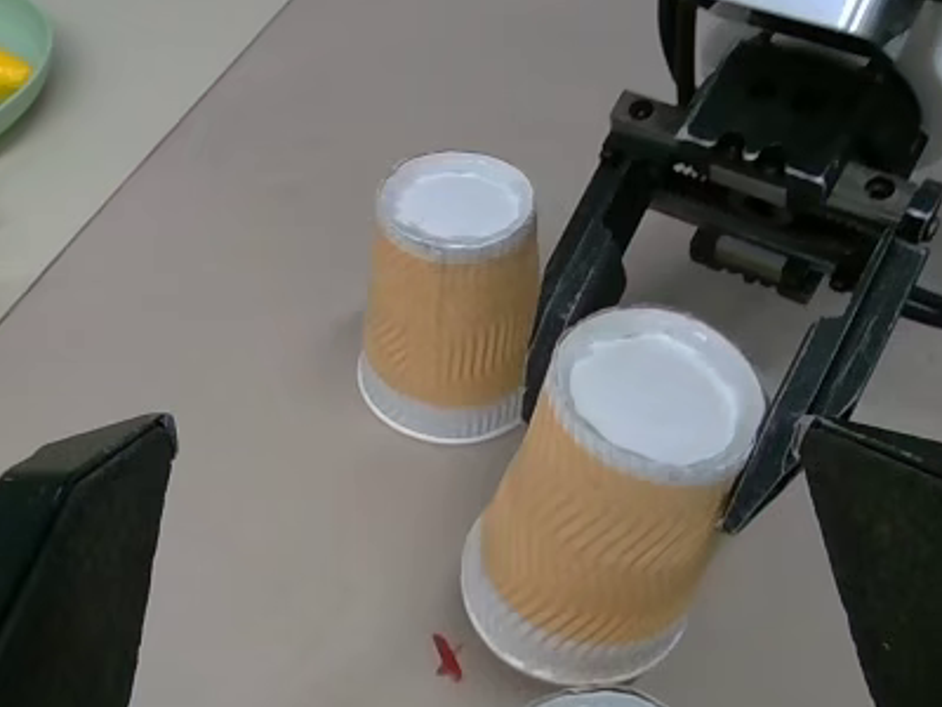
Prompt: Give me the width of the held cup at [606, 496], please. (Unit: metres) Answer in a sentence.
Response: The real width of the held cup at [606, 496] is roughly 0.053 metres.

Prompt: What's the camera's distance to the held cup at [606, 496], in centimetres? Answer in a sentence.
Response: The camera is separated from the held cup at [606, 496] by 21.5 centimetres.

